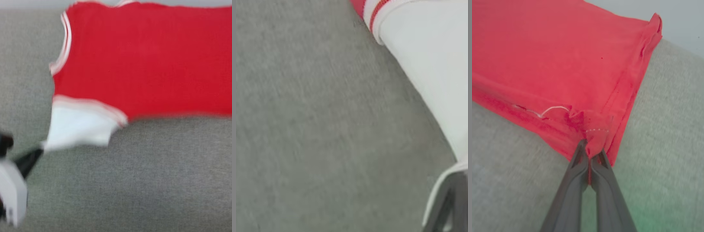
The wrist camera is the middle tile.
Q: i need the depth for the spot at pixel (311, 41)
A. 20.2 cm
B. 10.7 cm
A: A.
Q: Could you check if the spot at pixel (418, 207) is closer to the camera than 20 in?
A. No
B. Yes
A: B.
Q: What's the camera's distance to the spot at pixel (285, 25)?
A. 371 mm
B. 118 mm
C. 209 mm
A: C.
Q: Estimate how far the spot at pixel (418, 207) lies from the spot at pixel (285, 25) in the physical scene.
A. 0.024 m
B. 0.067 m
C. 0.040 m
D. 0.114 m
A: D.
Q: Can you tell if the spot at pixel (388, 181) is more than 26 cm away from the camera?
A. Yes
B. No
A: B.
